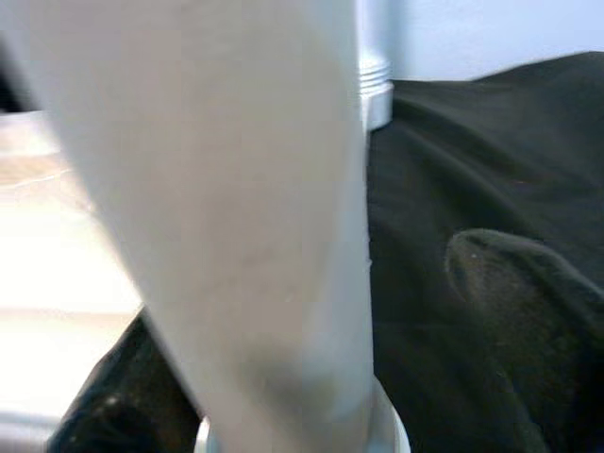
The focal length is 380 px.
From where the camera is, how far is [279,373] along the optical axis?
6.6cm

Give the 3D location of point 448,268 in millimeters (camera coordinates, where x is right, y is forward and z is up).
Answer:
(38, 98, -12)

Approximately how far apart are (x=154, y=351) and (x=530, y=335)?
0.217 ft

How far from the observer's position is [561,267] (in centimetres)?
7.6

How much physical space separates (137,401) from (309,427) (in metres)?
0.029

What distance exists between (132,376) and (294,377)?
0.027 meters

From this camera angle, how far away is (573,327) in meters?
0.063

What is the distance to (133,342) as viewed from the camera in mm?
65

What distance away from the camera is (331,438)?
69 millimetres

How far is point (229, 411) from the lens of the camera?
2.56 inches

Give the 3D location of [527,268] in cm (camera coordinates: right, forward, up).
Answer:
(4.3, 7.3, -0.9)

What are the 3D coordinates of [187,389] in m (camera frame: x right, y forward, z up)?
(-0.020, 0.065, -0.029)

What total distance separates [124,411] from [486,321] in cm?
7.2

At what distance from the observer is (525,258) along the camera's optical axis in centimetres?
7.7

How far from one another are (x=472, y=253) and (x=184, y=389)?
0.227 ft

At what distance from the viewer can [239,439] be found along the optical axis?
0.214 ft

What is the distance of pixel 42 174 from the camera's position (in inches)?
10.74
